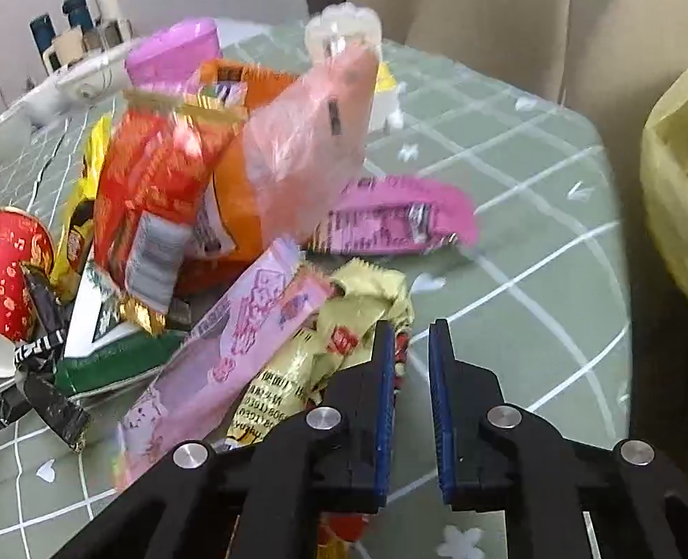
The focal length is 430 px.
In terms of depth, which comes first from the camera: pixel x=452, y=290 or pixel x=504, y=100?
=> That's pixel x=452, y=290.
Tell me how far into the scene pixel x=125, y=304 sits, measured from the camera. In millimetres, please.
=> Roughly 155 mm from the viewpoint.
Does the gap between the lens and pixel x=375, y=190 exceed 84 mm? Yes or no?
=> Yes.
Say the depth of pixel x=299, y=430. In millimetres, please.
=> It's roughly 79 mm from the lens.
